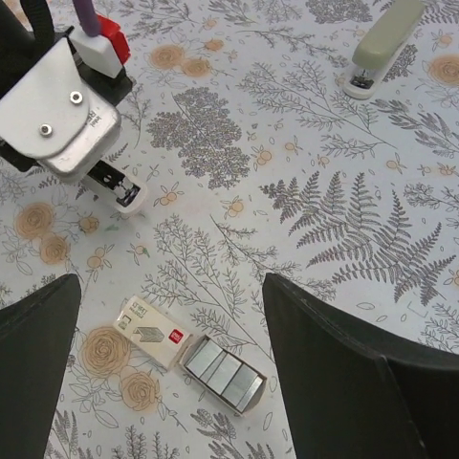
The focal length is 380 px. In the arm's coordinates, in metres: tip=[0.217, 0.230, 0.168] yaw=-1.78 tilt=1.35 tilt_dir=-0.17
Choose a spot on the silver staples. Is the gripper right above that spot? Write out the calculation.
Silver staples: at (222, 374)
Where the gripper would land: (204, 348)
Error right in the picture ≈ 0.012 m
Error up in the picture ≈ -0.019 m
Picture right, in the arm's axes = (cos(yaw), sin(yaw)) = (cos(-1.78), sin(-1.78)) = (-0.208, -0.978)
Picture up, in the arm's axes = (-sin(yaw), cos(yaw)) = (0.978, -0.208)
Move = error right × picture right + error up × picture up = 0.012 × (-0.208, -0.978) + (-0.019) × (0.978, -0.208) = (-0.021, -0.008) m
Target = tip + move = (0.217, 0.230) + (-0.021, -0.008) = (0.196, 0.222) m
Length of the move = √((-0.021)² + (-0.008)²) = 0.022 m
Lined up (within 0.02 m)? 0.022 ≥ 0.02, so no
